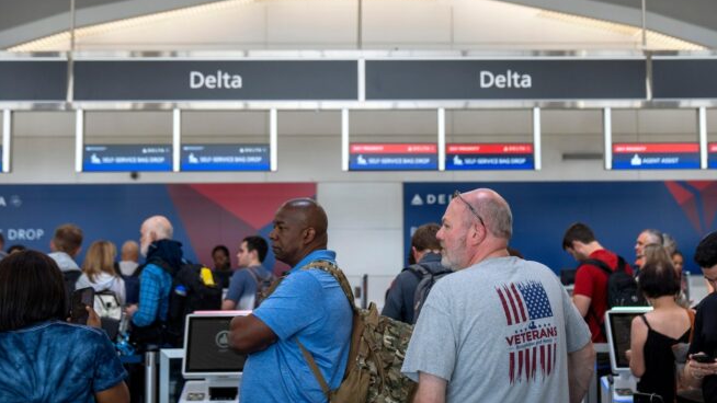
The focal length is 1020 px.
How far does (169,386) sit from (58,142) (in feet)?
22.3

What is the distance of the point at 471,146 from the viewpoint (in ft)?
29.6

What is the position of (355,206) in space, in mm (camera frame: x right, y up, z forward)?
(-31, -56, 11657)

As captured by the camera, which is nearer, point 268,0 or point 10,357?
point 10,357

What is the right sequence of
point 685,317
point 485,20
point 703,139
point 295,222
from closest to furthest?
point 295,222 < point 685,317 < point 703,139 < point 485,20

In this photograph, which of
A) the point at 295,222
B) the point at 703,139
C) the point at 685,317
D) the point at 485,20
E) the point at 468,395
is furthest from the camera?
the point at 485,20

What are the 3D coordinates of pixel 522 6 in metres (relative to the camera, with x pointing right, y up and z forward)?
(1.83, 2.19, 11.39)

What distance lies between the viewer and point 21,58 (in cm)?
733

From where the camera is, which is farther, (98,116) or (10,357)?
(98,116)

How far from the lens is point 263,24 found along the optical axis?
38.1 ft

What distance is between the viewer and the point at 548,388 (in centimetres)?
267

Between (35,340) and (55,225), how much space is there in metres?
9.30

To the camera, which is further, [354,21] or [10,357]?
[354,21]

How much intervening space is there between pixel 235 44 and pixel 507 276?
935cm

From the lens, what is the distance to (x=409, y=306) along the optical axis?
188 inches

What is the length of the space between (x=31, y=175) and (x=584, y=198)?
6353 mm

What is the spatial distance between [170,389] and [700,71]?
437 cm

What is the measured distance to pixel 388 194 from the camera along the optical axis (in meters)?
11.7

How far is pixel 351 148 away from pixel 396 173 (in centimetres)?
318

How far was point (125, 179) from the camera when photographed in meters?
11.7

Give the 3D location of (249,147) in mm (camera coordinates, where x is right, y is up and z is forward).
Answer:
(-945, 470, 8836)

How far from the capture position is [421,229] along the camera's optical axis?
5095mm

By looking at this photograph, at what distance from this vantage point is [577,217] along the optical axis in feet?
38.3
